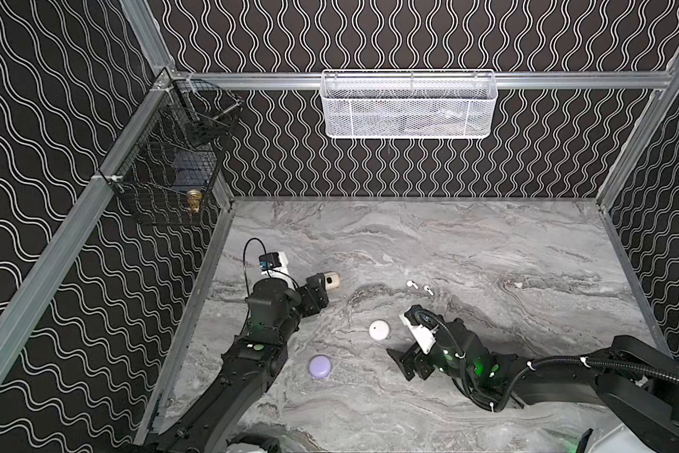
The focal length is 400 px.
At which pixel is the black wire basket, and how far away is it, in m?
(175, 159), 0.925 m
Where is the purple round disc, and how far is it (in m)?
(320, 366), 0.889 m
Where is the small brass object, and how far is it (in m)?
(195, 195), 0.832 m
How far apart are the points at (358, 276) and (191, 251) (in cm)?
46.2
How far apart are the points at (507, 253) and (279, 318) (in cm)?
67.8
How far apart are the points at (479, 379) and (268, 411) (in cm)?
46.3
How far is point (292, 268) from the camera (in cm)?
107.5
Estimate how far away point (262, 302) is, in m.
0.632
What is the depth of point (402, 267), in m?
1.071
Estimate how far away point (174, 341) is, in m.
0.992
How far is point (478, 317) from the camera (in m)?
0.980
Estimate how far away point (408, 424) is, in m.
0.828
